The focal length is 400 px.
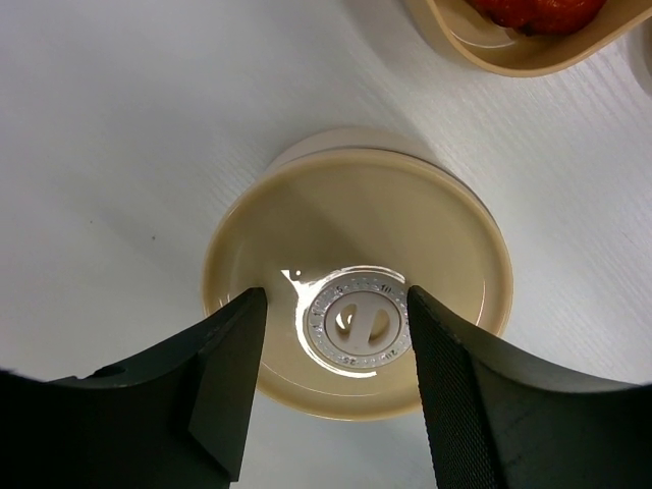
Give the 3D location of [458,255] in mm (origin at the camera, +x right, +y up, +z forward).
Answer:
(44, -3, 136)

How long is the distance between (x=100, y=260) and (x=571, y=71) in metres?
0.255

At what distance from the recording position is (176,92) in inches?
7.19

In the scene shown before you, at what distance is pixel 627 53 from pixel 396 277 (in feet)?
0.476

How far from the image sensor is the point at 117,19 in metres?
0.171

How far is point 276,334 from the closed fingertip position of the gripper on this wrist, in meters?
0.026

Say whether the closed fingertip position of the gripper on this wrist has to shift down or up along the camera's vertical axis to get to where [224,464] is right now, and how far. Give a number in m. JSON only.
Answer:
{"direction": "down", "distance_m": 0.034}

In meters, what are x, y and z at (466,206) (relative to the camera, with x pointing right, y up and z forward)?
(0.043, 0.013, 0.128)

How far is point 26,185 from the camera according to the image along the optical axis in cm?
20.3

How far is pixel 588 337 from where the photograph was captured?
0.235 metres

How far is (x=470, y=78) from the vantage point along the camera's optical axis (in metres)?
0.177

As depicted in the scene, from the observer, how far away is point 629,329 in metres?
0.232

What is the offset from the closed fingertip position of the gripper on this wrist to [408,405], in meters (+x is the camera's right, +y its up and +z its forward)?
(0.031, -0.047, 0.015)

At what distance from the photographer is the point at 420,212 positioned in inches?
5.06

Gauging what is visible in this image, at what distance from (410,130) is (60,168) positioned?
0.175 meters

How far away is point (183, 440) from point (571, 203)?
0.204 metres

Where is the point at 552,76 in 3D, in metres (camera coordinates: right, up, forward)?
(0.099, 0.075, 0.176)

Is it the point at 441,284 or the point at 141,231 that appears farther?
the point at 141,231

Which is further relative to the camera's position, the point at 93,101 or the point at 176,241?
the point at 176,241

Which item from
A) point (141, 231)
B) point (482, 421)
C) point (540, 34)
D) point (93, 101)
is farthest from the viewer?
point (141, 231)

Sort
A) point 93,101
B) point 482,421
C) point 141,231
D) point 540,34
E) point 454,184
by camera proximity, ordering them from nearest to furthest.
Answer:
1. point 482,421
2. point 454,184
3. point 540,34
4. point 93,101
5. point 141,231

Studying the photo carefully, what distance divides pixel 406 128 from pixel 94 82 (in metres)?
0.146

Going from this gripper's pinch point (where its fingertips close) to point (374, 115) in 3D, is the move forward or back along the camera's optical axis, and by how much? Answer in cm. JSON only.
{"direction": "forward", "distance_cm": 3.6}

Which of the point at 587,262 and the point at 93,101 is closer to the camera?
the point at 93,101

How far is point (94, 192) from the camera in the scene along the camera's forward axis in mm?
204

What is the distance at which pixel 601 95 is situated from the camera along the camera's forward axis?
0.179 meters

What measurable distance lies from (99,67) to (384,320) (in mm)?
169
